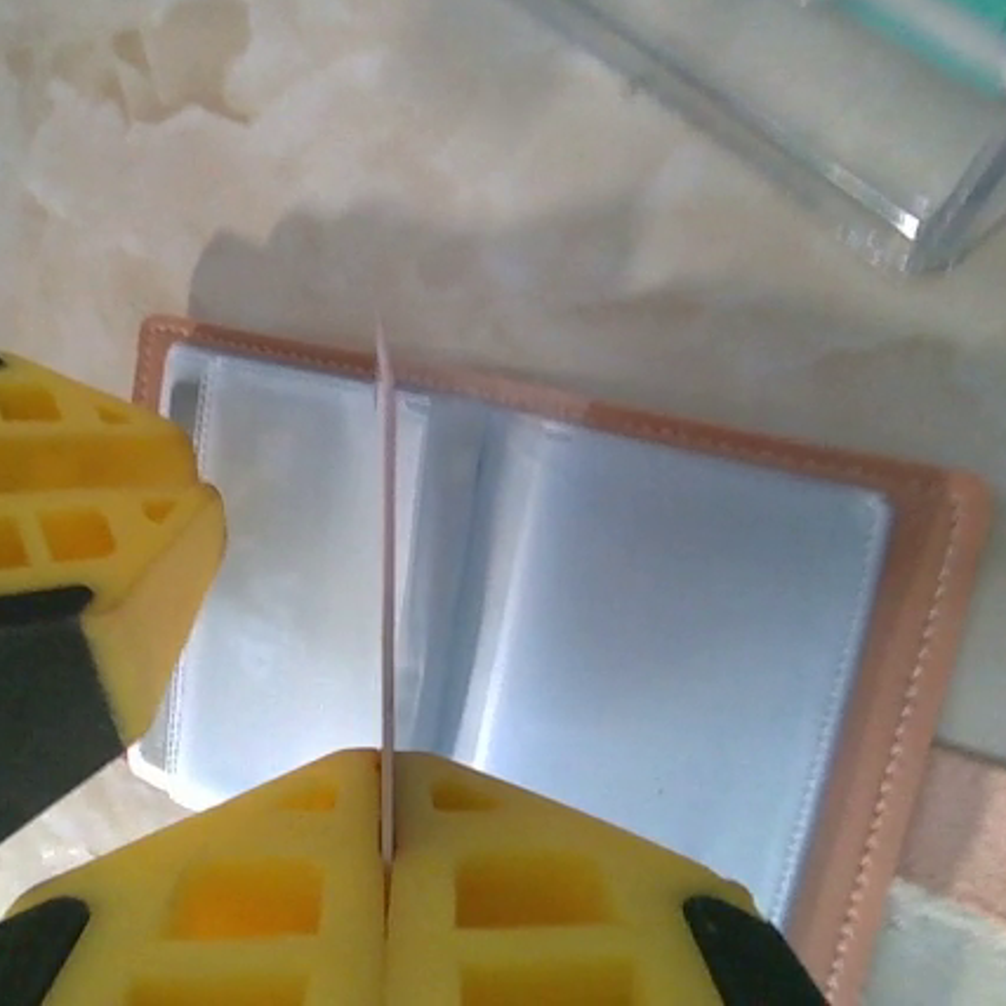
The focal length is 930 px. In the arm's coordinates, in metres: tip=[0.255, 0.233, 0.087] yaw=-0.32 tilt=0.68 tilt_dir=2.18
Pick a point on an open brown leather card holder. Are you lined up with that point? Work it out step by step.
Open brown leather card holder: pixel (679, 609)
Spot straight below the gripper: (611, 637)
Error right in the image ≈ 0.011 m
Error up in the image ≈ 0.006 m
Image right, in the arm's axes = (cos(yaw), sin(yaw)) = (cos(-0.32), sin(-0.32)) = (0.949, -0.315)
Image up, in the arm's axes = (-sin(yaw), cos(yaw)) = (0.315, 0.949)
Move = error right × image right + error up × image up = 0.011 × (0.949, -0.315) + 0.006 × (0.315, 0.949) = (0.012, 0.002) m
Target = tip + move = (0.255, 0.233) + (0.012, 0.002) = (0.267, 0.235) m
Distance to move = √(0.012² + 0.002²) = 0.012 m
Lined up (within 0.02 m)? 0.012 < 0.02, so yes
